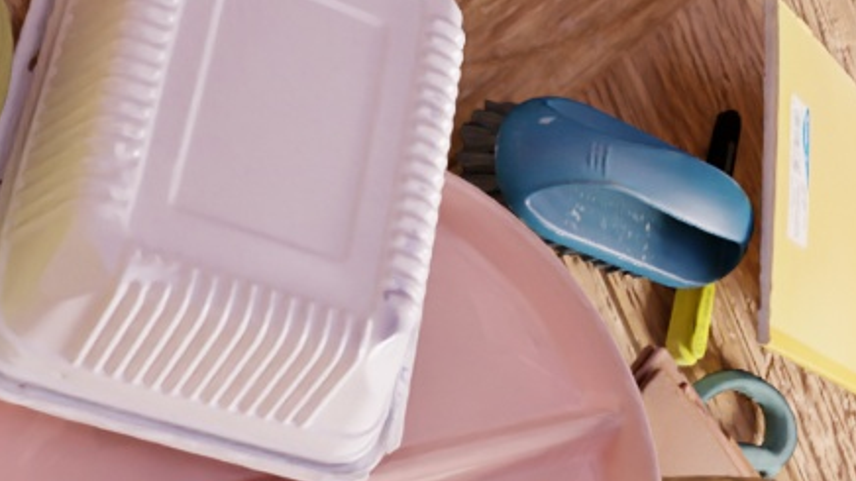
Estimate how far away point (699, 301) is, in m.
0.78
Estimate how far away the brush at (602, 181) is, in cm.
70.1
